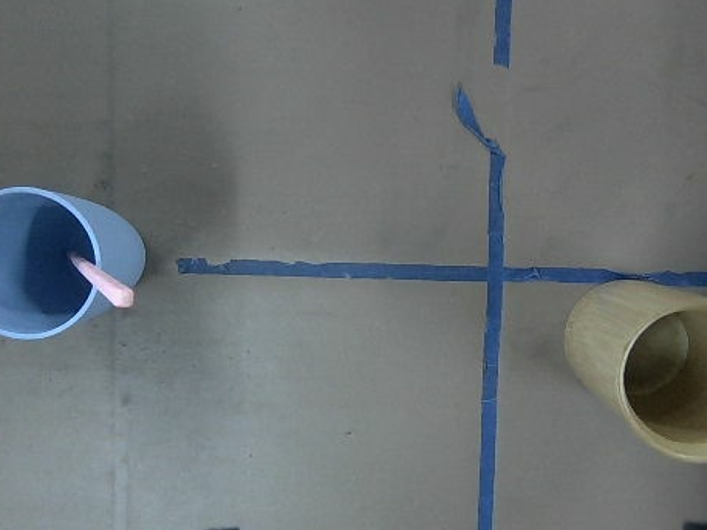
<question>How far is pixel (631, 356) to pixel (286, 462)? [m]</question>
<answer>0.239 m</answer>
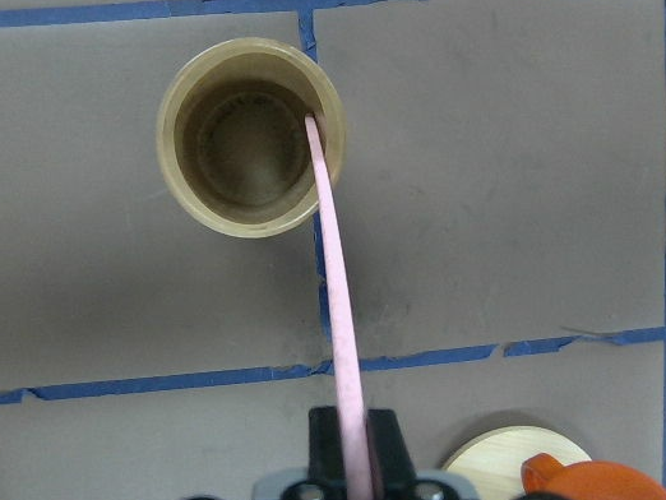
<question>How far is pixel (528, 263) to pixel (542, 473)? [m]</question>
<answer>0.146 m</answer>
